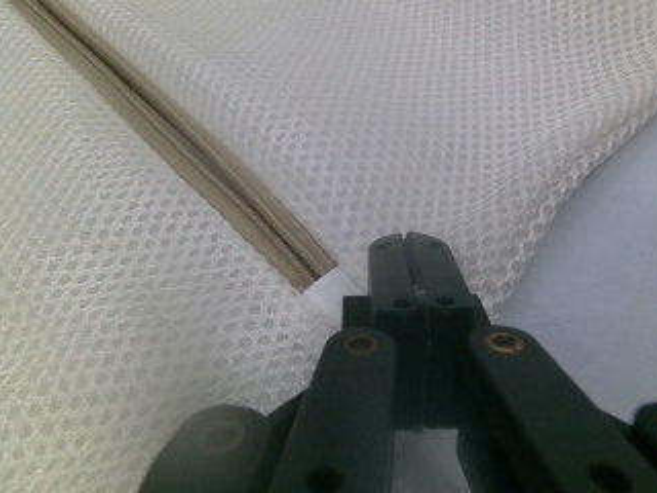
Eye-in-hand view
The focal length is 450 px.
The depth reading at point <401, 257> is 3 inches.
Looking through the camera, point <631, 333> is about 4 inches away.
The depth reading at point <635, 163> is 5 inches.
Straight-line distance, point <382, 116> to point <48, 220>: 4 inches.
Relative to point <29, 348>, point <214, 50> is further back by 3 inches.
